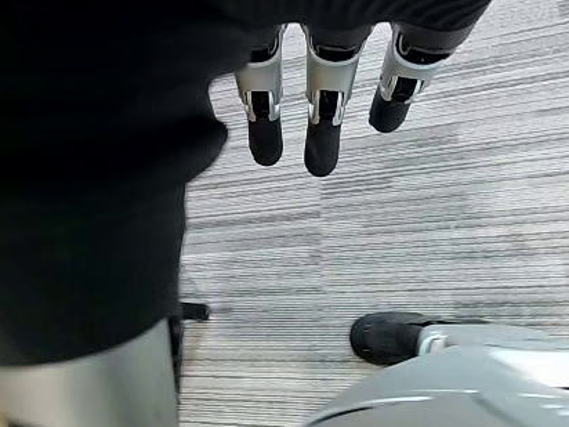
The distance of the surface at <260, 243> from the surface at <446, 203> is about 28.1 cm.
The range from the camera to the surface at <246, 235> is 66.5 cm.
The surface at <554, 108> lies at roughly 55.0 cm from the camera.
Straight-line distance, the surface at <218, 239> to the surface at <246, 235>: 4.9 cm.
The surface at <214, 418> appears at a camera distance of 61.9 cm.
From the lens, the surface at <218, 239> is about 68.1 cm away.
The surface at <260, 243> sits 65.4 cm from the camera.
